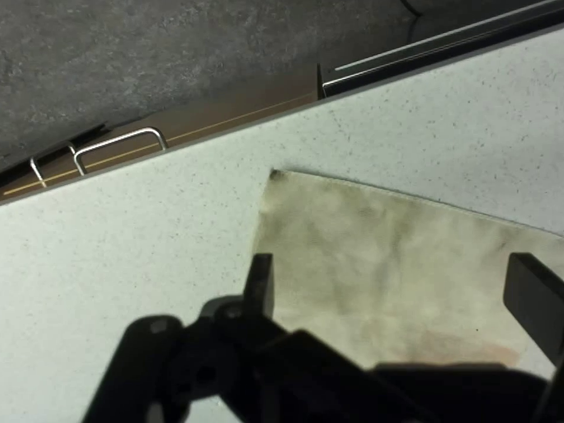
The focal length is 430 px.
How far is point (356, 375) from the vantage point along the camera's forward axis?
0.085 metres

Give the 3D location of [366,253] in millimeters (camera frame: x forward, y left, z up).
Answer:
(386, -77, -38)

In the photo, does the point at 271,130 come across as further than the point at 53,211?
No

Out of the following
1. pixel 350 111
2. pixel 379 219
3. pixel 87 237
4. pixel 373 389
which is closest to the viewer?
pixel 373 389

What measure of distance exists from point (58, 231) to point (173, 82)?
879 millimetres

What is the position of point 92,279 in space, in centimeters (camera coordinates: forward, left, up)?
(42.5, 18.2, -6.6)

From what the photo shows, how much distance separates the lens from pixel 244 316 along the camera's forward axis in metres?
0.114

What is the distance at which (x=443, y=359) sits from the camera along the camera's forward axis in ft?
1.393

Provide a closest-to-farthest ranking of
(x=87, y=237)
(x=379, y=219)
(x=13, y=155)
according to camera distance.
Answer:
(x=379, y=219)
(x=87, y=237)
(x=13, y=155)

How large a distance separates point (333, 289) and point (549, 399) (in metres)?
0.335

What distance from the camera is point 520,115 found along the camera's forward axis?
32.8 centimetres

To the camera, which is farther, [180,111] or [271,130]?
[180,111]

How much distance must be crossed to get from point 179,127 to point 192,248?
0.302 meters

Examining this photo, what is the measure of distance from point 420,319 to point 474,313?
52 millimetres

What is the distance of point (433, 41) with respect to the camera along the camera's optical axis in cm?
35.0

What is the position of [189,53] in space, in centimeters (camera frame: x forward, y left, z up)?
(116.0, 24.5, 42.1)

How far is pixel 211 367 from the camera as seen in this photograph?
0.115 m

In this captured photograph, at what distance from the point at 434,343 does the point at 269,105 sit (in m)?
0.339

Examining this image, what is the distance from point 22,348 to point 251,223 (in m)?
0.287

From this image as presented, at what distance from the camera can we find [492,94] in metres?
0.323

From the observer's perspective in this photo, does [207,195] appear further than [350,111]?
Yes

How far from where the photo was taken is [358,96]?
13.04 inches

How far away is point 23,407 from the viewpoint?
49.8cm
